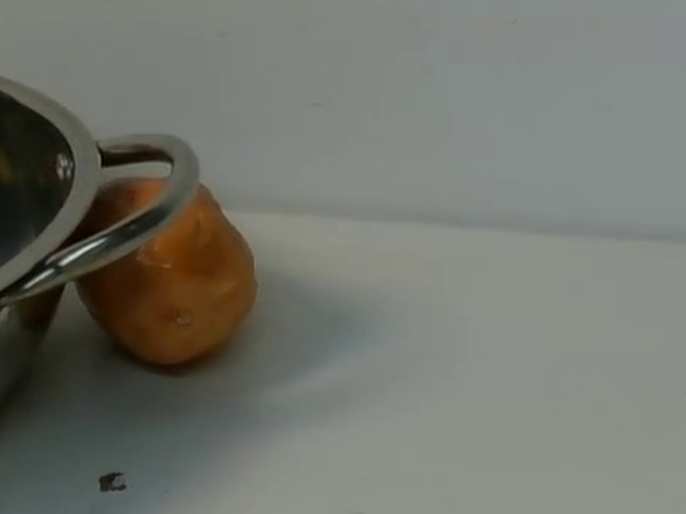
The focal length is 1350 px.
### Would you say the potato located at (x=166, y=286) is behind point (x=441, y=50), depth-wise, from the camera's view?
no

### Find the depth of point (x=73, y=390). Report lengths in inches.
Roughly 18.9 in from the viewpoint.

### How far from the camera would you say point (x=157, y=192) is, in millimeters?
Depth: 462 mm.

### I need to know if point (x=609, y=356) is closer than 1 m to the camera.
yes

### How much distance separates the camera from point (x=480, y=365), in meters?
0.487 m from the camera.

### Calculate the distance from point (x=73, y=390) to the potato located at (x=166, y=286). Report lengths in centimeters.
approx 5.5 cm

